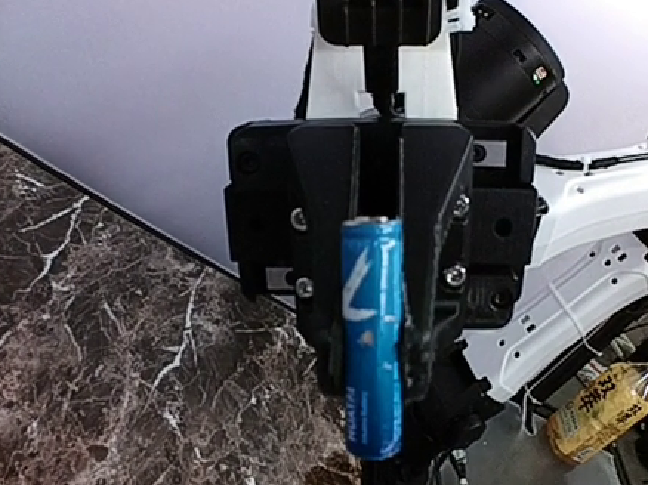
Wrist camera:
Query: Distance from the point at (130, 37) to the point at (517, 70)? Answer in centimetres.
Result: My estimate is 50.6 centimetres.
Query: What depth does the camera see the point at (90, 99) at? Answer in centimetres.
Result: Its depth is about 59.8 centimetres.
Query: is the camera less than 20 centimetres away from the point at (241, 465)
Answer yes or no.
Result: No.
